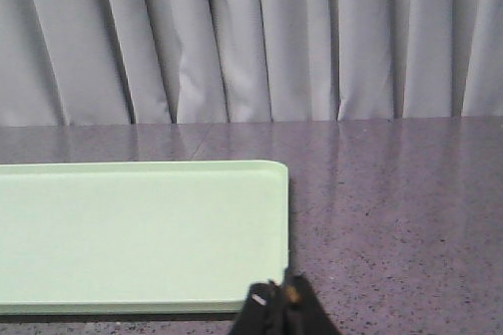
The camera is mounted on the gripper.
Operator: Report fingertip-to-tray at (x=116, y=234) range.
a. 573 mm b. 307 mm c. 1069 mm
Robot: b
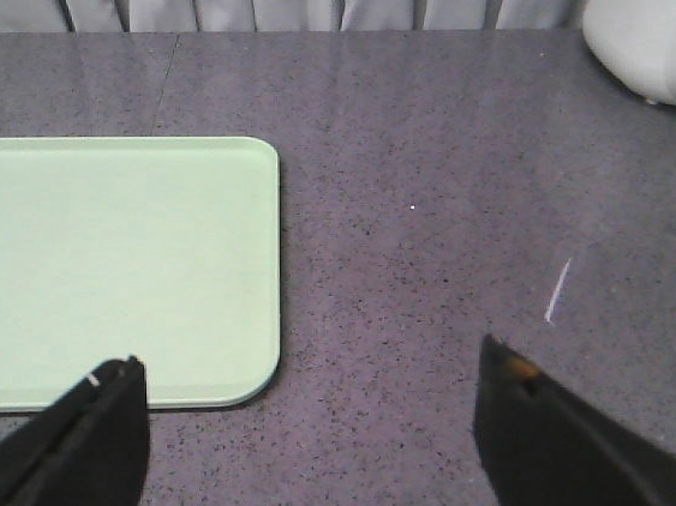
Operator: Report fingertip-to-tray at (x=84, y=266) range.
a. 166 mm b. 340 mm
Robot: b
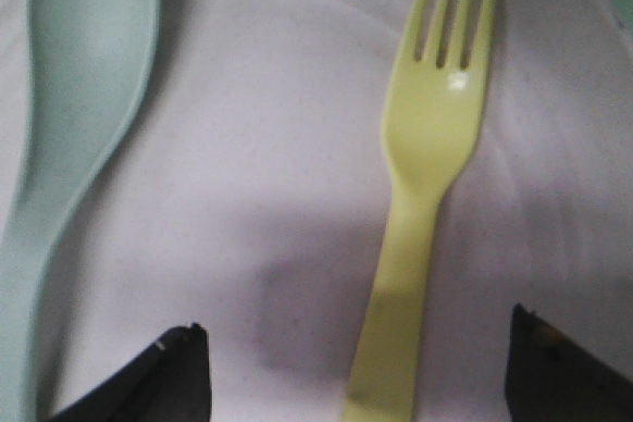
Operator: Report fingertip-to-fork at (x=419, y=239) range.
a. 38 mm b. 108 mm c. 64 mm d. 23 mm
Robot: a
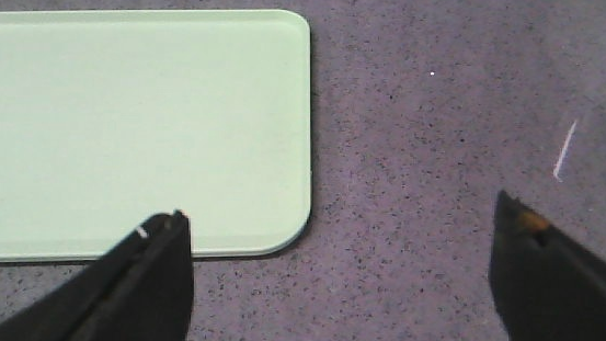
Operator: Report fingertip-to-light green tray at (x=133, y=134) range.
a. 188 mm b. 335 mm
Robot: b
